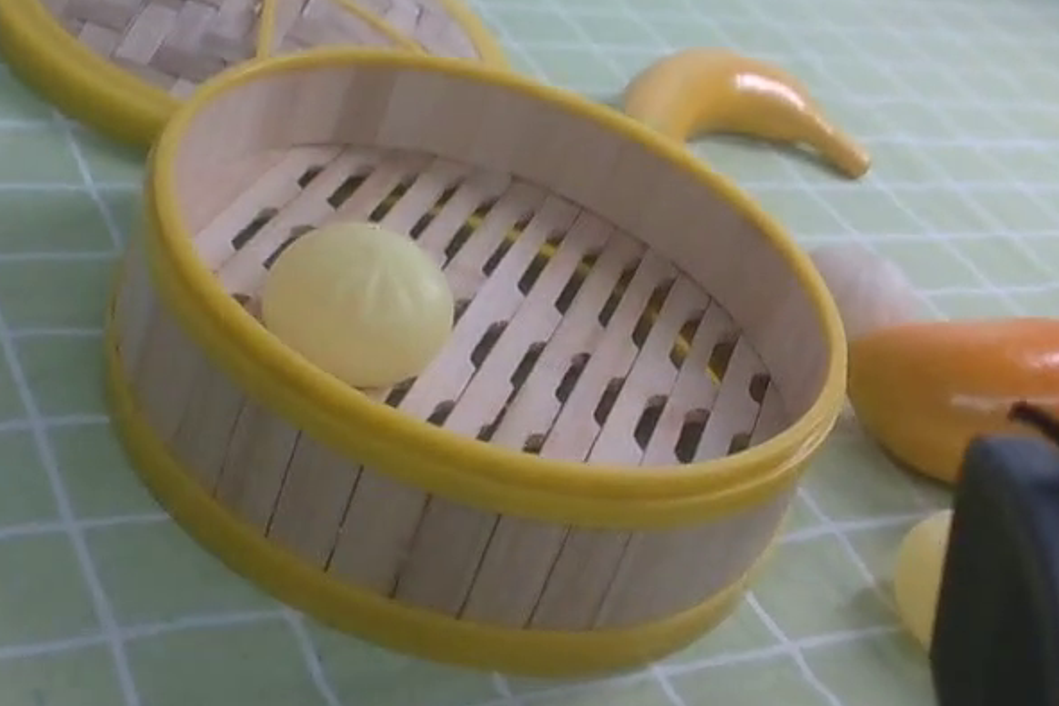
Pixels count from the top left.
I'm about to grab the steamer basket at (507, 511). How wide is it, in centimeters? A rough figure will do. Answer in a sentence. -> For the steamer basket at (507, 511), the width is 19 cm.
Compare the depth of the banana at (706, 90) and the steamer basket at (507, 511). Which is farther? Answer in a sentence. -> For the banana at (706, 90) versus the steamer basket at (507, 511), the deeper object is the banana.
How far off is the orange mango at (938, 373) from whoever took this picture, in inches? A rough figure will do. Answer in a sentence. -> In this image, the depth of the orange mango at (938, 373) is roughly 21 in.
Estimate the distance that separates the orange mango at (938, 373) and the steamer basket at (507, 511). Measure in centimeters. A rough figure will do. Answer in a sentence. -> The distance from the orange mango at (938, 373) to the steamer basket at (507, 511) is 20 cm.
